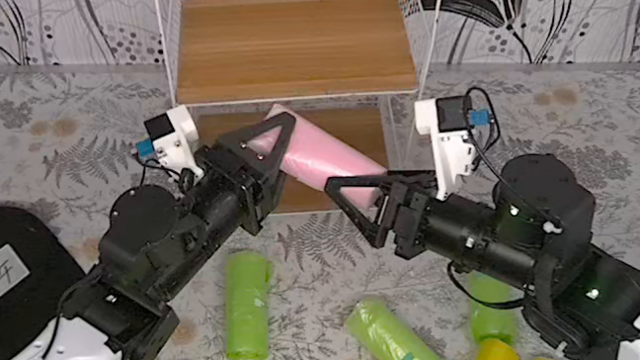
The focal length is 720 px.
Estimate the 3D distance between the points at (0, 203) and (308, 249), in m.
0.46
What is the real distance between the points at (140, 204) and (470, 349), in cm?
52.3
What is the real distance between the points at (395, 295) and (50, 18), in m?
0.71
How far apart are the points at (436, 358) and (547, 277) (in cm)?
36.9
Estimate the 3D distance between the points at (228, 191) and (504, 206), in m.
0.24
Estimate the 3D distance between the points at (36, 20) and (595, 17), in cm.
92.9
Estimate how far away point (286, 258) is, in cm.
100.6
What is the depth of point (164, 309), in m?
0.61
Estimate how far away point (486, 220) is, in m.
0.62
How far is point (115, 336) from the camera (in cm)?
57.7
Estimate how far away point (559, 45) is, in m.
1.24
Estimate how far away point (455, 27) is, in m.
1.22
